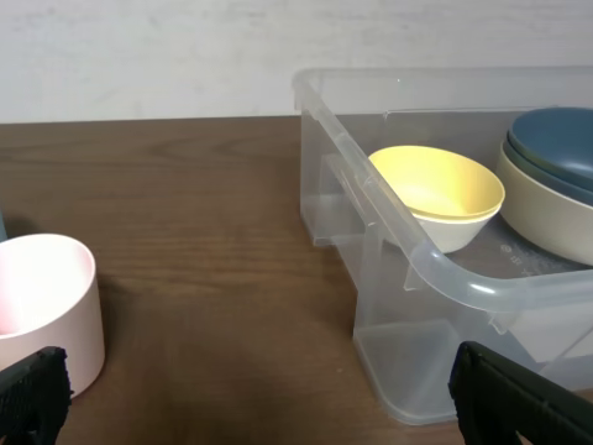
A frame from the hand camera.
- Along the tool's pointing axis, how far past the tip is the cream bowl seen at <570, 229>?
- 217 mm.
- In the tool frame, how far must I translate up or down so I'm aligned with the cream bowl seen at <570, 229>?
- Down: 74 mm.
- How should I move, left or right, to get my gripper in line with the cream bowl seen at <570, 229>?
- Right.
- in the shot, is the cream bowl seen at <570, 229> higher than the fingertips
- Yes.
